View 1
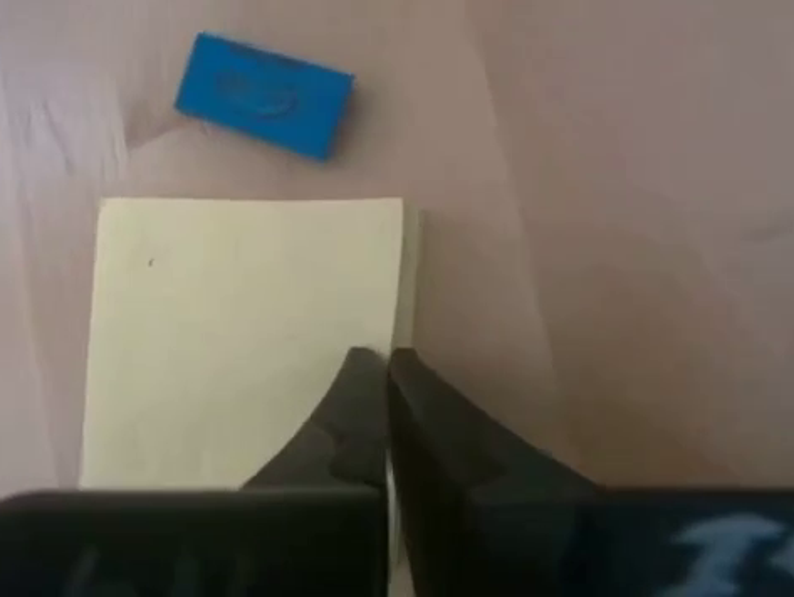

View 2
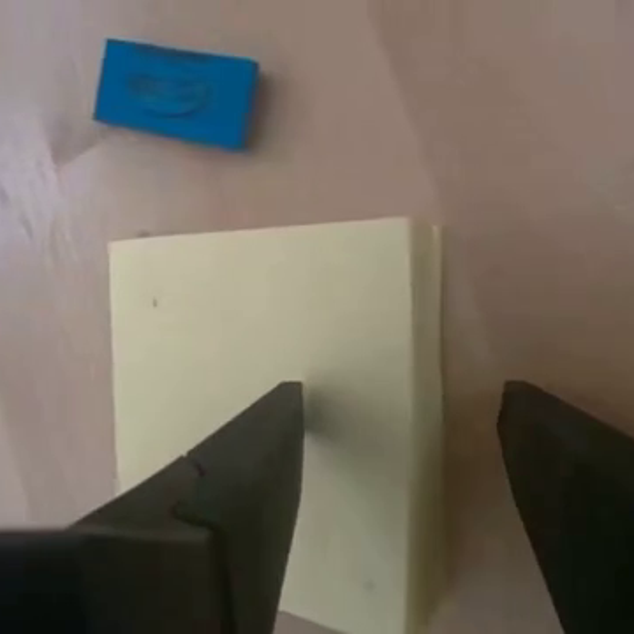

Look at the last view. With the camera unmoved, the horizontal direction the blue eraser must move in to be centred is right.
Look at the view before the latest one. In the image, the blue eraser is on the left.
